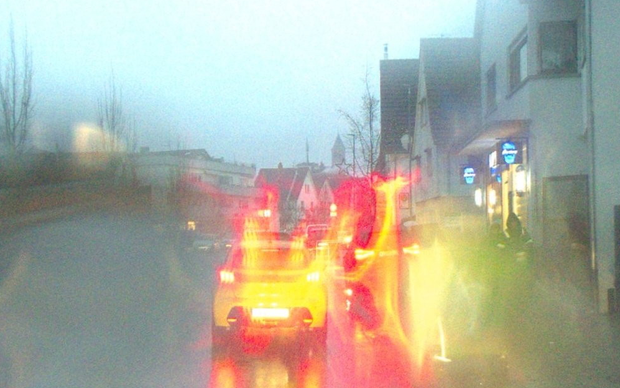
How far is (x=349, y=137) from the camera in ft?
102

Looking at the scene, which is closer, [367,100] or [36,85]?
[36,85]

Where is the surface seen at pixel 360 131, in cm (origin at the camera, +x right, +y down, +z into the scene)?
(158, -183, 3105)

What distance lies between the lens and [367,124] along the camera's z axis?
31127 millimetres

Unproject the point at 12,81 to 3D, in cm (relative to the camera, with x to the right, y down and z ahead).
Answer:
(-723, -261, 2448)

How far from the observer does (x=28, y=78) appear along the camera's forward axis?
24765 mm

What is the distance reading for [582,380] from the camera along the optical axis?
33.1 feet

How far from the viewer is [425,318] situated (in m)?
11.3

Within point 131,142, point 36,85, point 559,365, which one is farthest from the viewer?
point 131,142

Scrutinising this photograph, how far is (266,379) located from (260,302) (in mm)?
1027

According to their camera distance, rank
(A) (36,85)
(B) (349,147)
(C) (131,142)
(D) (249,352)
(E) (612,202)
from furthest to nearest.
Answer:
(C) (131,142) > (B) (349,147) > (A) (36,85) > (E) (612,202) > (D) (249,352)

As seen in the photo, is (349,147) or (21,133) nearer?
(21,133)

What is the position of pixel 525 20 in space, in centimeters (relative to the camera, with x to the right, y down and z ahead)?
(516, -395, 2427)

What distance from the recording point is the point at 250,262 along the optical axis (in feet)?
46.2

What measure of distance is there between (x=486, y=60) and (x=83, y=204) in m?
40.6

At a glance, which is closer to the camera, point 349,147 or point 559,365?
point 559,365

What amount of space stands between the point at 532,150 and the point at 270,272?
11134 mm

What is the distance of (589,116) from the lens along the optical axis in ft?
72.1

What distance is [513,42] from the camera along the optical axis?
85.4ft

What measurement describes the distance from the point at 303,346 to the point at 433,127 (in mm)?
30877

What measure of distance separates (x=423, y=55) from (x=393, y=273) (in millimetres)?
24354

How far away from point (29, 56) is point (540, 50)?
12.3 m

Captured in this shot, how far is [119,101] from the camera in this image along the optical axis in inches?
1522
